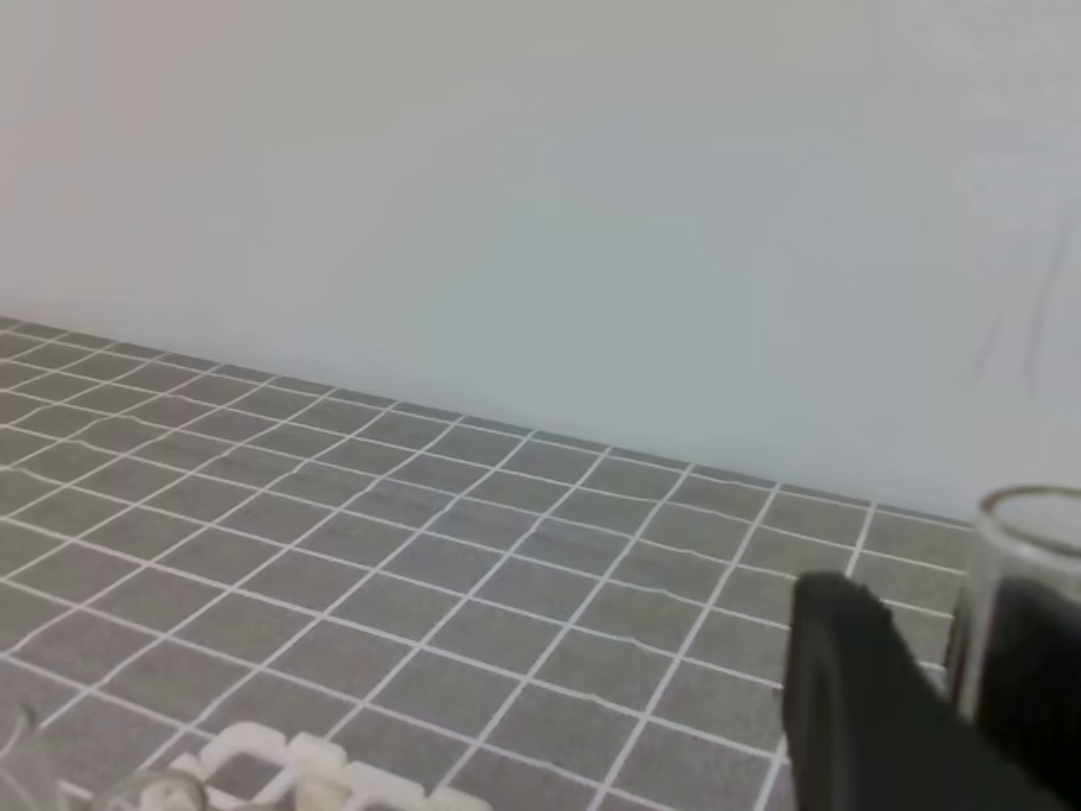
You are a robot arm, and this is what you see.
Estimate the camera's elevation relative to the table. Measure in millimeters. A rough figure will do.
Approximately 250 mm.
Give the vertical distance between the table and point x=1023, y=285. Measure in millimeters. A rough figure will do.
Approximately 126 mm.
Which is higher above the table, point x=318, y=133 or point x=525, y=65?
Point x=525, y=65.
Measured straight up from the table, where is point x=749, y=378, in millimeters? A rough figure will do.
Approximately 58 mm.
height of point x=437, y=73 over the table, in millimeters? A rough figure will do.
Approximately 202 mm.
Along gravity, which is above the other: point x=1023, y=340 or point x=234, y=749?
Point x=1023, y=340.
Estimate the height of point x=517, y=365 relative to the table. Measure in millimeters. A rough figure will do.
Approximately 41 mm.
